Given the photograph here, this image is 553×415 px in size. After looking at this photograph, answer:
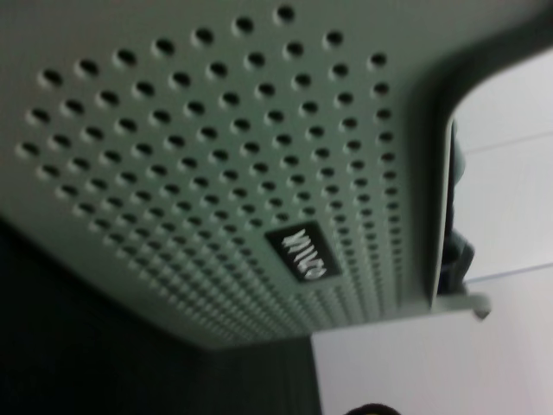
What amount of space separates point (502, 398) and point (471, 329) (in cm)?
10.8

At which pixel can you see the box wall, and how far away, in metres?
(215, 174), 0.167 metres

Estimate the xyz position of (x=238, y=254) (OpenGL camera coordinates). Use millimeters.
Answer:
(-13, -18, -213)

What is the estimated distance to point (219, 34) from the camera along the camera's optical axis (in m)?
0.126

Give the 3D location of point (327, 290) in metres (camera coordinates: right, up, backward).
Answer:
(0.028, -0.039, -0.256)

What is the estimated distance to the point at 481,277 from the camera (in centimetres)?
88.1

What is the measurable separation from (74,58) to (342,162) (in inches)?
3.30

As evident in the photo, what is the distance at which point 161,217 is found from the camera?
18.3cm

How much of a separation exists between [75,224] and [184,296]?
0.076 m

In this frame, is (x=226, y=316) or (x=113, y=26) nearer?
(x=113, y=26)

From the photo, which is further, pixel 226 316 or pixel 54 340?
pixel 226 316

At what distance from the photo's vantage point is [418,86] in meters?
0.144

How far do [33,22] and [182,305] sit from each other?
163 mm

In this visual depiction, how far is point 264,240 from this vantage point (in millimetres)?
205

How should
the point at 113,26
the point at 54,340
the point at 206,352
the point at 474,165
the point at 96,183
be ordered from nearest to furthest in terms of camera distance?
the point at 113,26 → the point at 96,183 → the point at 54,340 → the point at 206,352 → the point at 474,165

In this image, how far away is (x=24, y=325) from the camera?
193 mm

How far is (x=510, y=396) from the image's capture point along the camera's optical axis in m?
0.807

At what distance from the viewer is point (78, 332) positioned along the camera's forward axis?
0.224 meters
